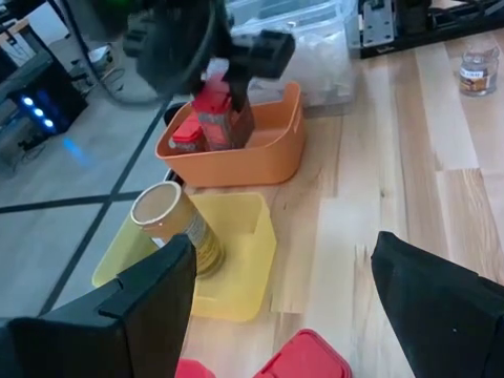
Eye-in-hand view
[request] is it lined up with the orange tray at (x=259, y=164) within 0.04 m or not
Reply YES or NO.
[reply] NO
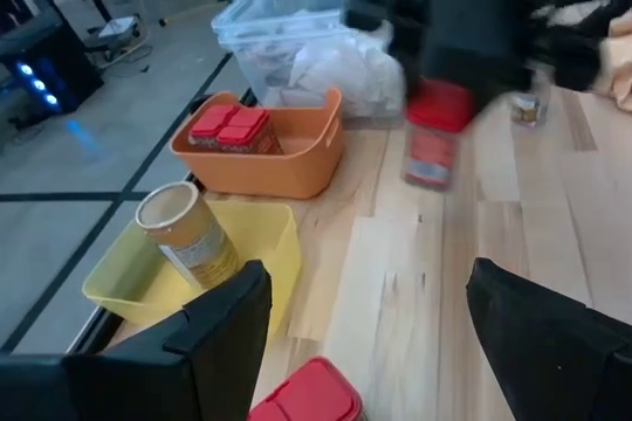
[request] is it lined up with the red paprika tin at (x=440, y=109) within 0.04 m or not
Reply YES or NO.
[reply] NO
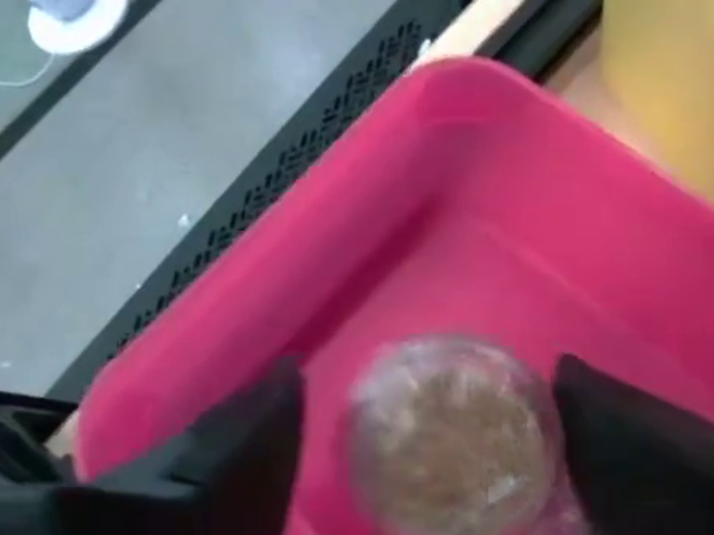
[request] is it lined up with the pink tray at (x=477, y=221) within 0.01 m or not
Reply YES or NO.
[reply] NO
